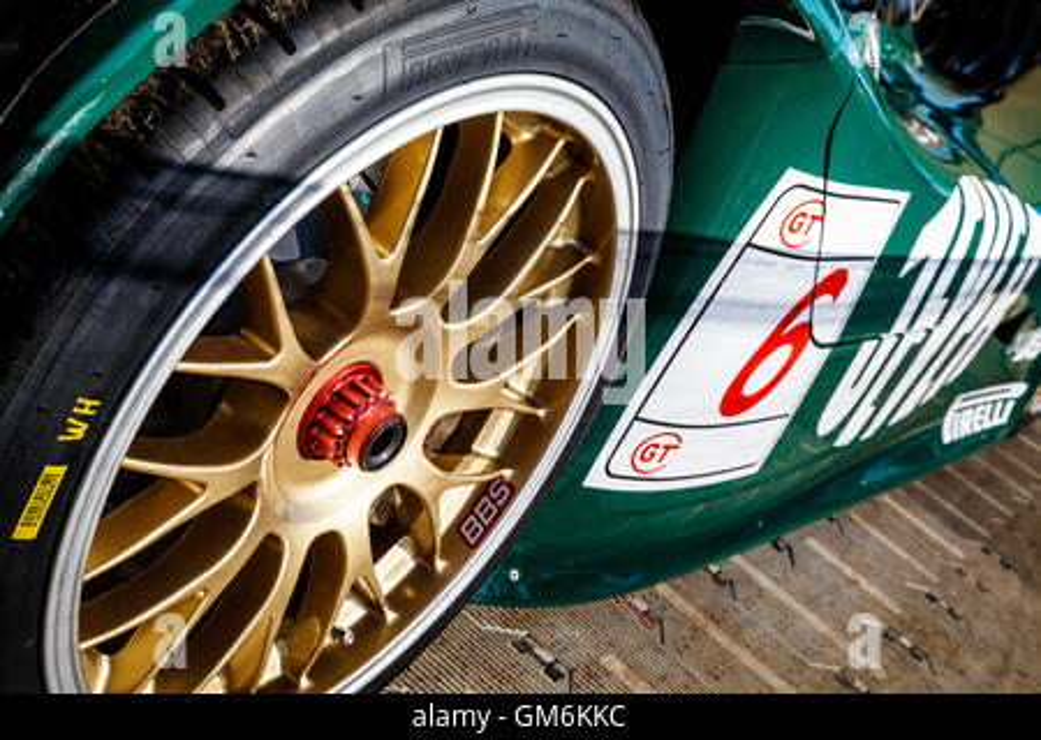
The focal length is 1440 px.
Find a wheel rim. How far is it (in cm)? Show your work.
Pixel: (359, 417)
Opposite edges: (133, 690), (604, 116)
Apparent span = sqrt((604 - 133)^2 + (690 - 116)^2) = 743 px
Real span: about 50.5 cm
Distance = focal length * real span / apparent span = 1440 * 50.5 / 743 = 97.9 cm
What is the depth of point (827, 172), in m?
1.096
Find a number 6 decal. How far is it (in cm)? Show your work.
Pixel: (778, 343)
Opposite edges: (725, 415), (843, 269)
Apparent span = sqrt((843 - 725)^2 + (415 - 269)^2) = 188 px
Real span: about 15.7 cm
Distance = focal length * real span / apparent span = 1440 * 15.7 / 188 = 120.3 cm
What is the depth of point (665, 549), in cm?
134.7
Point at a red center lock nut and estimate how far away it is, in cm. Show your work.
Pixel: (352, 422)
Opposite edges: (306, 459), (385, 389)
Apparent span = sqrt((385 - 306)^2 + (459 - 389)^2) = 106 px
Real span: about 6.9 cm
Distance = focal length * real span / apparent span = 1440 * 6.9 / 106 = 93.7 cm
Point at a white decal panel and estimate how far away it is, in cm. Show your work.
Pixel: (750, 338)
Opposite edges: (639, 489), (864, 188)
Apparent span = sqrt((864 - 639)^2 + (489 - 188)^2) = 376 px
Real span: about 30.6 cm
Distance = focal length * real span / apparent span = 1440 * 30.6 / 376 = 117.2 cm
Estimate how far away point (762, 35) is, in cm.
101.6
